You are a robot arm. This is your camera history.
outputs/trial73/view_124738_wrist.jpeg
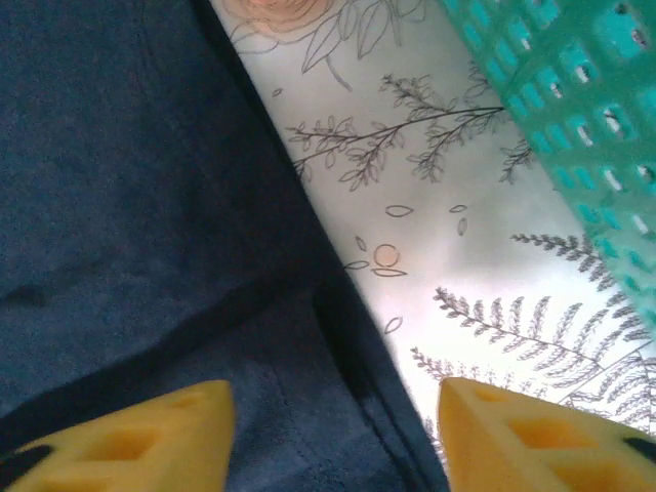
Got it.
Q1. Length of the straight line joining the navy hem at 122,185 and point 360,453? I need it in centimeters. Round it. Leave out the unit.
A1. 11

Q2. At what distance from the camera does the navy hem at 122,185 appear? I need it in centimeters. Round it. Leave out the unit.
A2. 12

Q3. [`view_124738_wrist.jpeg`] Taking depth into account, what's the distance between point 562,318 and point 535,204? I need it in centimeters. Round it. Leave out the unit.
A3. 4

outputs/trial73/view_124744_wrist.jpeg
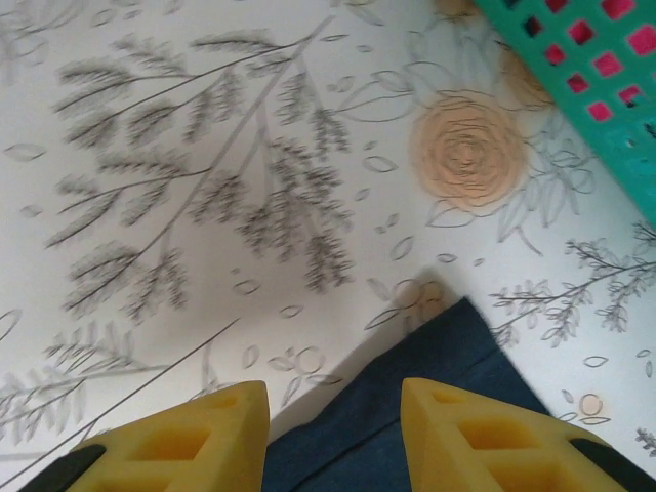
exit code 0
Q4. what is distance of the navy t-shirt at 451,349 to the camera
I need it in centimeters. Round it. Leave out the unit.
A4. 13

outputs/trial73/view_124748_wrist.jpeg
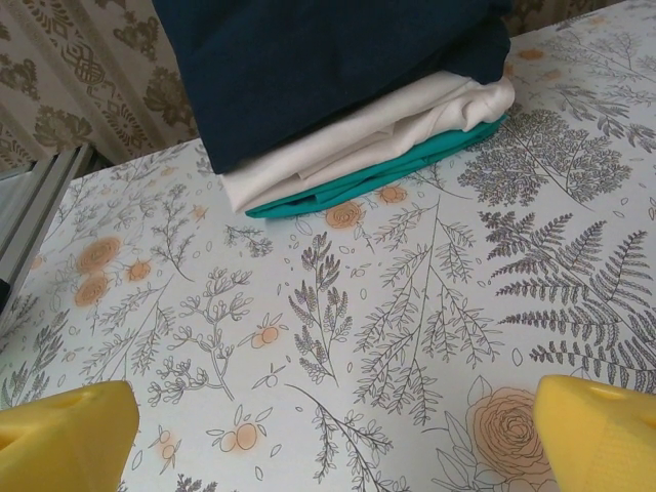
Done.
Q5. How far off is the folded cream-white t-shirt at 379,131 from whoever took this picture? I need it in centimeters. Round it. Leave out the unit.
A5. 28

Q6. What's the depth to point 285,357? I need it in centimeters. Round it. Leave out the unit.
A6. 23

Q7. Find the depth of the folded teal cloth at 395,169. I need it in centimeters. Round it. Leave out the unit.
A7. 30

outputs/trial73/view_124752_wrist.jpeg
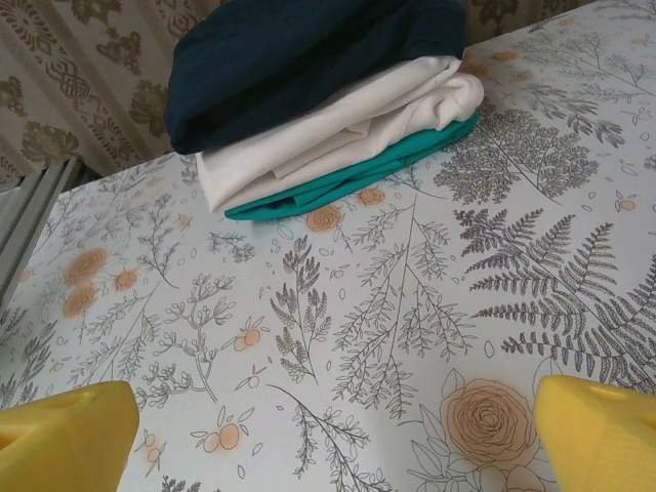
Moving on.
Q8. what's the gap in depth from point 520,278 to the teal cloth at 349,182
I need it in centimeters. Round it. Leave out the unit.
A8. 9

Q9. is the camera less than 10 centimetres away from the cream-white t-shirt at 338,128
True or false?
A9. False.

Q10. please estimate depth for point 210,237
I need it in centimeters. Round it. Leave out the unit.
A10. 32

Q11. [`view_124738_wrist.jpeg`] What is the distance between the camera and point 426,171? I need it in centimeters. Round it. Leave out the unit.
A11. 12

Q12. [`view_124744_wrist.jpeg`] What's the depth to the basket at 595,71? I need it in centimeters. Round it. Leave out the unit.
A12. 11

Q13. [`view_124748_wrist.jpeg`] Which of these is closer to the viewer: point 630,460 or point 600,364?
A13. point 630,460

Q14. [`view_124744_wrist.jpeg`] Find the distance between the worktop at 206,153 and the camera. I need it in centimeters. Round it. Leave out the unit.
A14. 12

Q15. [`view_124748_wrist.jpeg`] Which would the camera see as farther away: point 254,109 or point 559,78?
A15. point 559,78

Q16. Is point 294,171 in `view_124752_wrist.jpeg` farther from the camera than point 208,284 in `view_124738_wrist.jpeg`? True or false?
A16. True.

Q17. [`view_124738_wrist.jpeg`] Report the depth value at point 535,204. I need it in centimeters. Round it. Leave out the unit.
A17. 12

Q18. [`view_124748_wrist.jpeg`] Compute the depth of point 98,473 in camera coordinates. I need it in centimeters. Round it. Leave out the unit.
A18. 8

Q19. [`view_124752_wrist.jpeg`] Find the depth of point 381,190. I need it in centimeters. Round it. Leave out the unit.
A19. 30

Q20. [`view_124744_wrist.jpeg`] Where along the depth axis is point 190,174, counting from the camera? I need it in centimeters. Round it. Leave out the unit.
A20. 12

